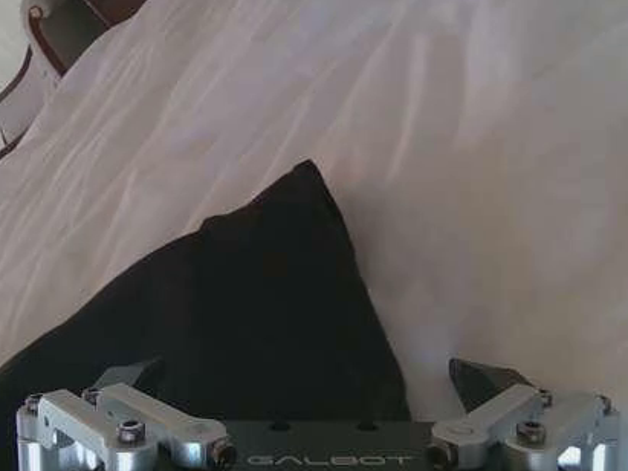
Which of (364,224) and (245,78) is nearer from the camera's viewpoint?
(364,224)

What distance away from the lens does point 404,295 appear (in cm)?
23.3

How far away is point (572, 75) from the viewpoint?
24.2cm

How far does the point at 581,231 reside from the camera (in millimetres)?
199

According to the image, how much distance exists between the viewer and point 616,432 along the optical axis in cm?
14.5

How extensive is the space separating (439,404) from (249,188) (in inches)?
8.28

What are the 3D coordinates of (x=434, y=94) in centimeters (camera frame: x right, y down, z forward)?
(6.1, -7.2, 30.8)

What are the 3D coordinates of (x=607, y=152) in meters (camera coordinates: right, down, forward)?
(0.101, -0.029, 0.211)

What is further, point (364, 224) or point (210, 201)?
point (210, 201)

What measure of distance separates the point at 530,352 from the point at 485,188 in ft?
0.255

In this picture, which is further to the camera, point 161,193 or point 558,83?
point 161,193

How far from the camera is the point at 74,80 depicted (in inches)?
52.85

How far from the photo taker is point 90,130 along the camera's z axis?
77.1cm

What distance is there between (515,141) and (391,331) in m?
0.092

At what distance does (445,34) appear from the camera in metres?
0.341

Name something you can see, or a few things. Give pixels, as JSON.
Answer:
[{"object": "black clothes", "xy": [240, 303]}]

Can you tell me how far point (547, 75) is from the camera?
9.90 inches

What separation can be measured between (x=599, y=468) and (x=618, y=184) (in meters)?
0.098
